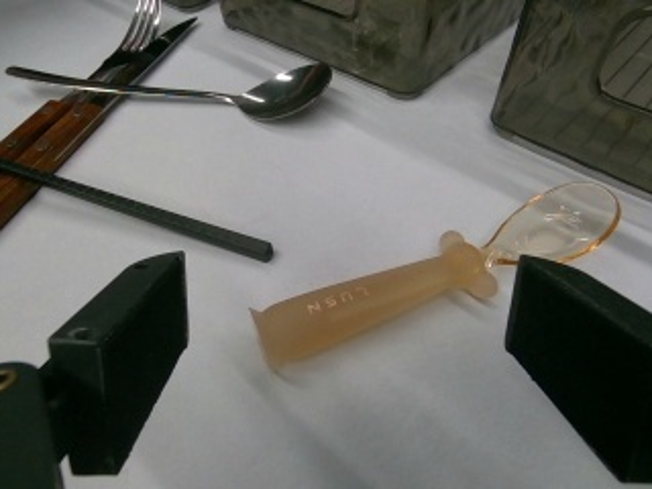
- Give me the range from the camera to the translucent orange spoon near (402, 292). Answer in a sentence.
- The translucent orange spoon near (402, 292) is at a depth of 14.1 centimeters.
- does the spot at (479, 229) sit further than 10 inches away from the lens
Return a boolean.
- false
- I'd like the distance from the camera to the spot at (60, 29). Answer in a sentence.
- The camera is separated from the spot at (60, 29) by 29.6 centimeters.
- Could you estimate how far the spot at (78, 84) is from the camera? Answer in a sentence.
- The distance from the camera to the spot at (78, 84) is 23.3 centimeters.
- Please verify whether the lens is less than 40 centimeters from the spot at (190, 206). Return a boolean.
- true
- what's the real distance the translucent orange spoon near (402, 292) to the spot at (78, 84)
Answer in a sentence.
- The real-world distance between the translucent orange spoon near (402, 292) and the spot at (78, 84) is approximately 21.0 centimeters.
